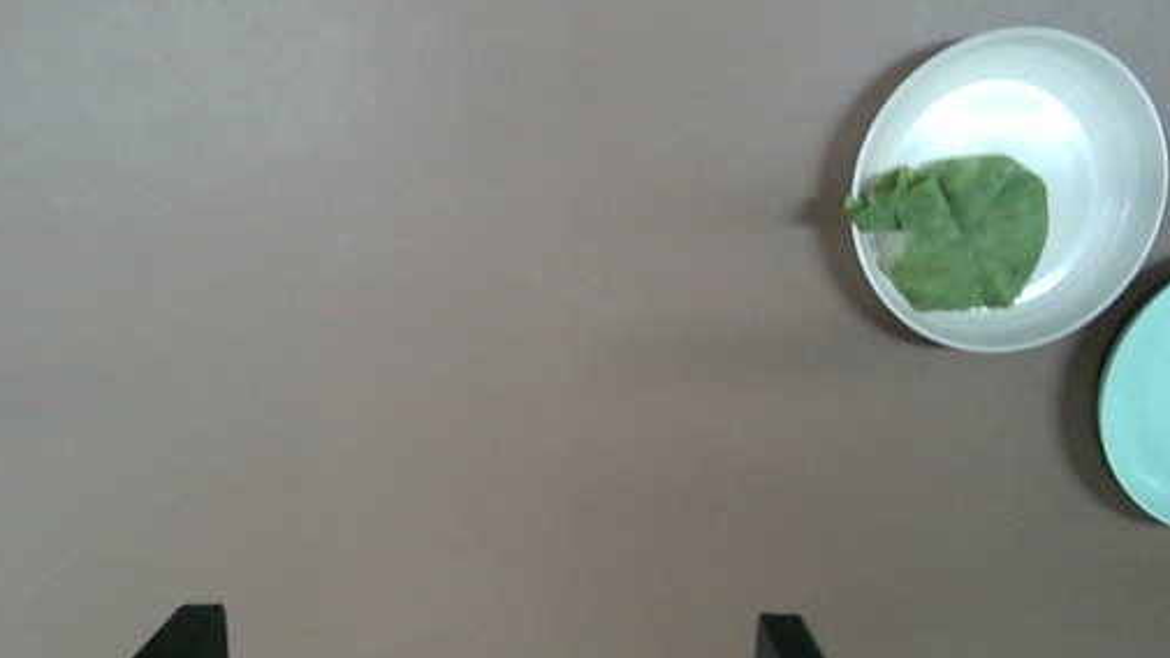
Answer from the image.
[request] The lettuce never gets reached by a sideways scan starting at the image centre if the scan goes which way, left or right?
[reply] left
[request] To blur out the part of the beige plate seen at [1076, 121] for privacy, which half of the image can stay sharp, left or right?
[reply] left
